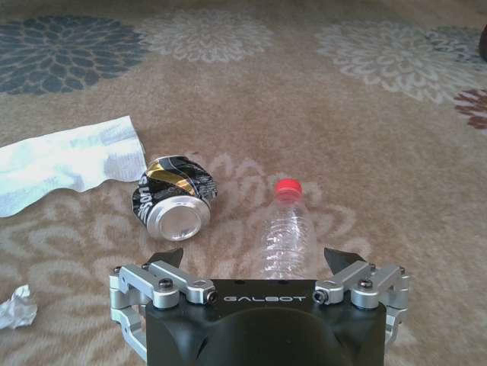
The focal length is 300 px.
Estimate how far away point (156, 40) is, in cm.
69.1
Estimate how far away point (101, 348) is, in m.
0.260
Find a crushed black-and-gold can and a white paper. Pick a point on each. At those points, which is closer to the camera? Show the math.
Crushed black-and-gold can: pixel (175, 194), depth ≈ 31.9 cm
White paper: pixel (74, 159), depth ≈ 39.3 cm
Depths: 31.9 < 39.3
Closer: crushed black-and-gold can
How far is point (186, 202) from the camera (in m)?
0.309
